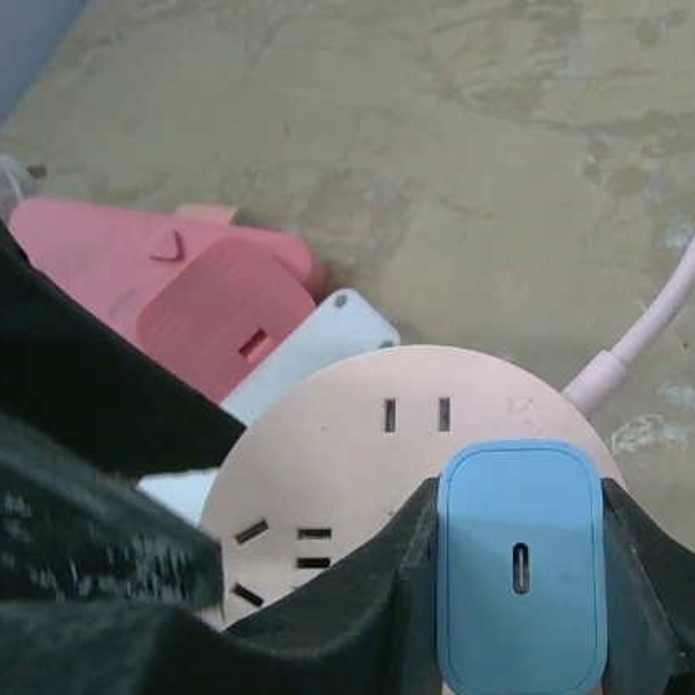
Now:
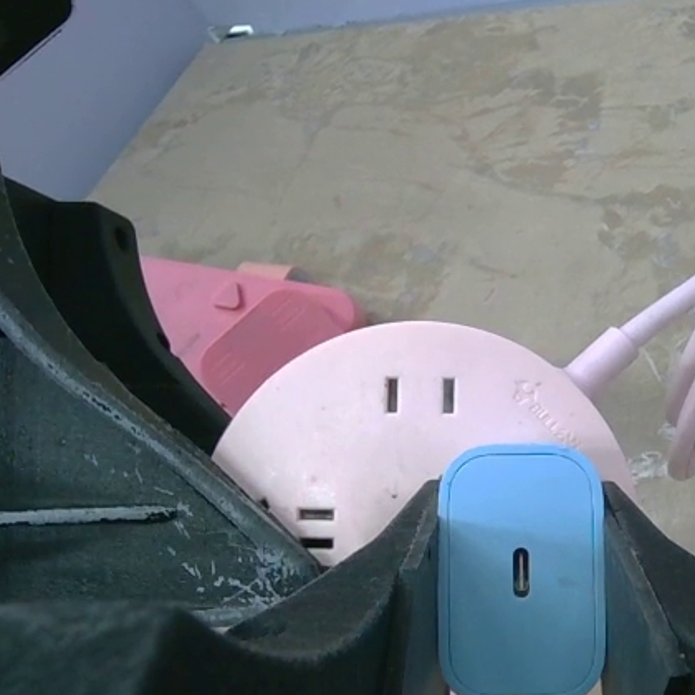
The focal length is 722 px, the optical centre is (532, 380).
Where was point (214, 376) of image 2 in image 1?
[153, 340]
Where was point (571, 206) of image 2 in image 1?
[552, 134]
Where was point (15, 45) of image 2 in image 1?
moved
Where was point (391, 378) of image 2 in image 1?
moved
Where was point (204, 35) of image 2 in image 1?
out of view
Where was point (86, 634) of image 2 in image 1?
on the gripper
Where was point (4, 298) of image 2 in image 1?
out of view
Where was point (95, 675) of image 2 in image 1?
on the gripper
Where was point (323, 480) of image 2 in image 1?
moved
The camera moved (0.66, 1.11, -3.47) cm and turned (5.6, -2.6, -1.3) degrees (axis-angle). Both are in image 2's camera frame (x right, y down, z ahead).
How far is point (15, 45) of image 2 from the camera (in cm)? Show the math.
Same point in image 1: it moved, so can't triangulate
Depth ≈ 17.6 cm
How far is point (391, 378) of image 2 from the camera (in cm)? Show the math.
Same point in image 1: it moved, so can't triangulate
Depth ≈ 16.1 cm
